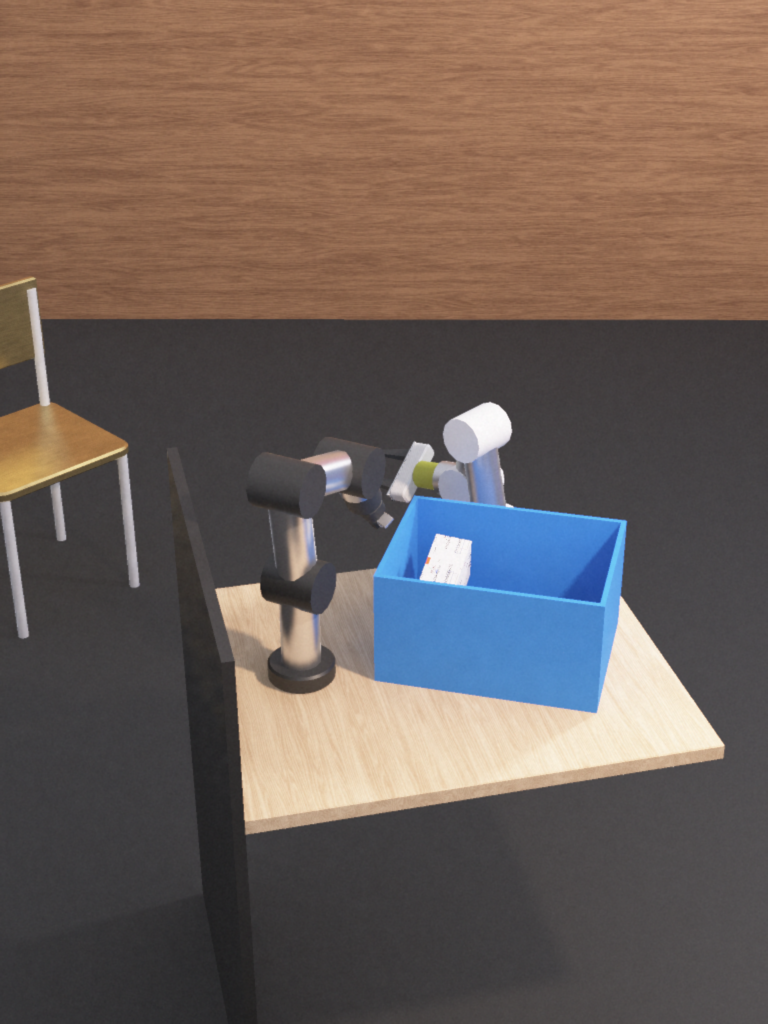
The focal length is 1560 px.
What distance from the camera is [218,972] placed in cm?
324.1

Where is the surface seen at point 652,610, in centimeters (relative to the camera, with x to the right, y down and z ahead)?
(76.6, 28.1, 445.1)

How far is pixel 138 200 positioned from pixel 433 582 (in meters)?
3.870

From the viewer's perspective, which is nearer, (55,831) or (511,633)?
(511,633)

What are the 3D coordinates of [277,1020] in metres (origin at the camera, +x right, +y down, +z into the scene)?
(-0.214, 1.022, 3.135)

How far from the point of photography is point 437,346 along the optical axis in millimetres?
6123

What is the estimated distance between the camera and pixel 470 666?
8.955 feet

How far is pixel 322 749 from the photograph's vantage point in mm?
2625

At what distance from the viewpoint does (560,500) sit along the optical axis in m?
5.023

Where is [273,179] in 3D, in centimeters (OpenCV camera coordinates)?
(-43.2, -129.9, 609.4)

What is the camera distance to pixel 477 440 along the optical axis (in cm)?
292.9

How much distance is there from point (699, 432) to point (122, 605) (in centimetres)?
215.9

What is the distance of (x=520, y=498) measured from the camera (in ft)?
16.521

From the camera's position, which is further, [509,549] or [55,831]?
[55,831]

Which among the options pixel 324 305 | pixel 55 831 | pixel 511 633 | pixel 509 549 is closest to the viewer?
pixel 511 633

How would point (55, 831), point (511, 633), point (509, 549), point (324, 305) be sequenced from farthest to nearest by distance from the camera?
point (324, 305), point (55, 831), point (509, 549), point (511, 633)

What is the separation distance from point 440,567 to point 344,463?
27.4 cm

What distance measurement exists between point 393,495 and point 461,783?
0.785m

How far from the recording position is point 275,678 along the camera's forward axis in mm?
2766

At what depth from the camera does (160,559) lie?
471.3cm

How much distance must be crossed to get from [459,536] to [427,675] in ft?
1.033

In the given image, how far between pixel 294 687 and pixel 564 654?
47.9 cm

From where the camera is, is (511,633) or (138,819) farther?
(138,819)
